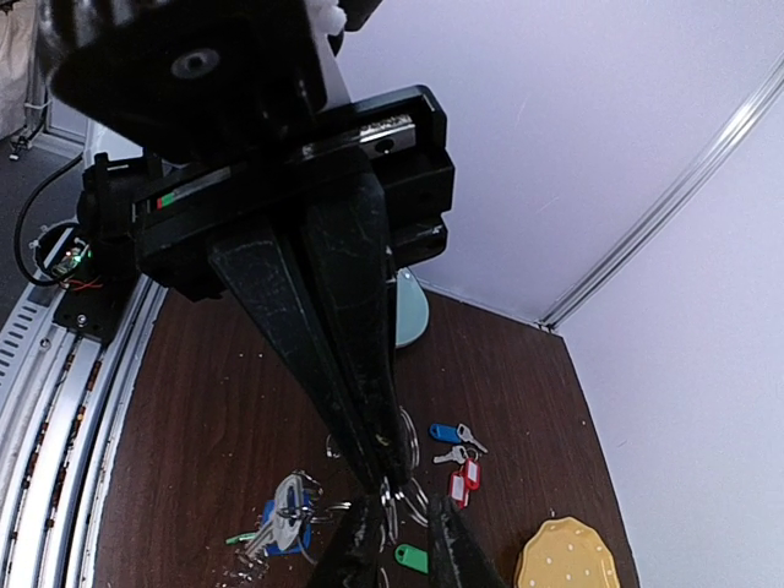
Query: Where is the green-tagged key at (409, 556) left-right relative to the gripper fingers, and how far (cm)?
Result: I need to move sideways to line up with the green-tagged key at (409, 556), and the move is 1.1 centimetres right.
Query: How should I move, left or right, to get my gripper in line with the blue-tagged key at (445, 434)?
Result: From the hand's current position, the blue-tagged key at (445, 434) is to the right.
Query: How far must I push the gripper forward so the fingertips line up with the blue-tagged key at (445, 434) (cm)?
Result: The axial distance from the jaws to the blue-tagged key at (445, 434) is 31.7 centimetres.
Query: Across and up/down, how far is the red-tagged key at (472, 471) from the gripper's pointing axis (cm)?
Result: To line the gripper up with the red-tagged key at (472, 471) in its own frame, it should move 9.0 centimetres right and 30.0 centimetres down.
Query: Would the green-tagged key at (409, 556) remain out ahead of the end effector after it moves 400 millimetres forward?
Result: No
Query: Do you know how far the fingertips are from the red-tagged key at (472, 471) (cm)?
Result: The distance separating the red-tagged key at (472, 471) from the fingertips is 42.1 centimetres.
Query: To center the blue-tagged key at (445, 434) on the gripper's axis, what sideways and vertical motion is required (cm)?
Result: The in-plane displacement from the gripper axis to the blue-tagged key at (445, 434) amounts to 5.7 centimetres right and 26.8 centimetres down.
